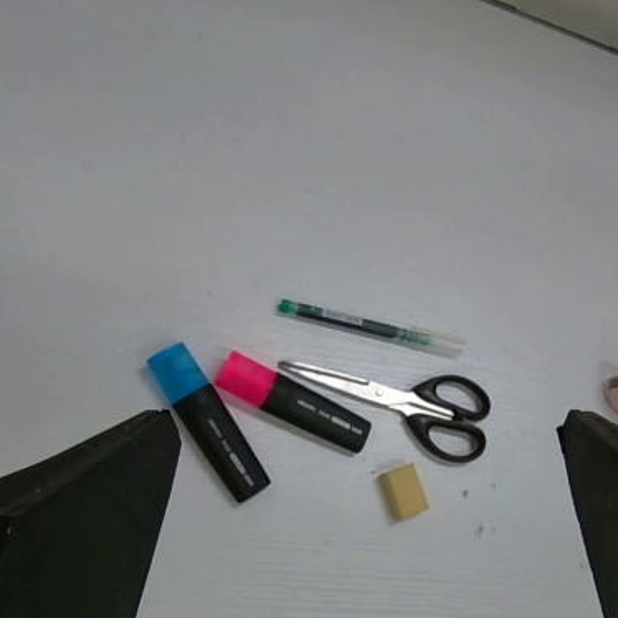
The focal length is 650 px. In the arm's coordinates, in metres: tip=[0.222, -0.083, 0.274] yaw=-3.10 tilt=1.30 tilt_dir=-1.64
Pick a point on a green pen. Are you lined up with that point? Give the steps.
Green pen: pixel (420, 339)
Going straight down, the gripper lands at: (215, 539)
Gap right in the image ≈ 0.134 m
Gap up in the image ≈ 0.149 m
Image right, in the arm's axes = (cos(yaw), sin(yaw)) = (cos(-3.10), sin(-3.10)) = (-0.999, -0.042)
Image up, in the arm's axes = (-sin(yaw), cos(yaw)) = (0.042, -0.999)
Move = gap right × image right + gap up × image up = 0.134 × (-0.999, -0.042) + 0.149 × (0.042, -0.999) = (-0.128, -0.154) m
New position = tip + move = (0.222, -0.083) + (-0.128, -0.154) = (0.094, -0.237) m
Length of the move = √((-0.128)² + (-0.154)²) = 0.200 m
Lined up (within 0.02 m)? 0.200 ≥ 0.02, so no
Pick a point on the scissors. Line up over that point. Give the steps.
Scissors: pixel (425, 410)
Going straight down, the gripper lands at: (215, 539)
Gap right in the image ≈ 0.136 m
Gap up in the image ≈ 0.093 m
Image right, in the arm's axes = (cos(yaw), sin(yaw)) = (cos(-3.10), sin(-3.10)) = (-0.999, -0.042)
Image up, in the arm's axes = (-sin(yaw), cos(yaw)) = (0.042, -0.999)
Move = gap right × image right + gap up × image up = 0.136 × (-0.999, -0.042) + 0.093 × (0.042, -0.999) = (-0.132, -0.099) m
New position = tip + move = (0.222, -0.083) + (-0.132, -0.099) = (0.090, -0.182) m
Length of the move = √((-0.132)² + (-0.099)²) = 0.165 m
Lined up to begin with (within 0.02 m)? 0.165 ≥ 0.02, so no
